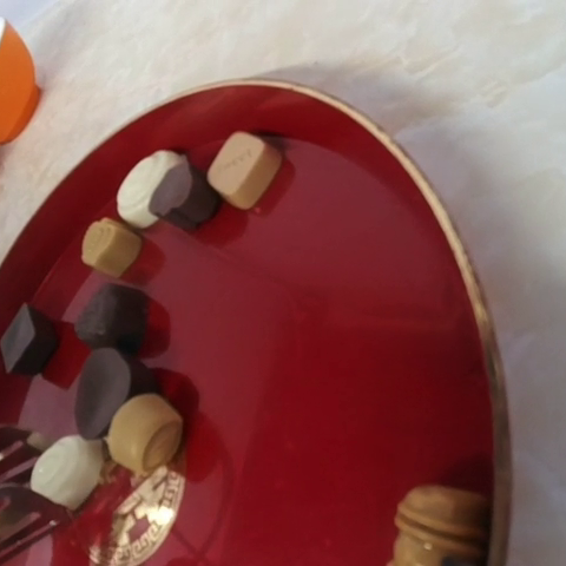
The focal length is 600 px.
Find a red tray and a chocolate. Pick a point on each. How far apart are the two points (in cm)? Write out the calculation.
Red tray: pixel (322, 350), depth ≈ 17.6 cm
Chocolate: pixel (28, 342), depth ≈ 26.4 cm
Gap across the image ≈ 12.7 cm
Depth gap = 26.4 - 17.6 = 8.8 cm
Total distance = √(gap across the image² + depth gap²) = √(12.7² + 8.8²) = 15.5 cm
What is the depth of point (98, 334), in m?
0.228
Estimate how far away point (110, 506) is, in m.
0.212
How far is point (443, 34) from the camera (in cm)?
19.3
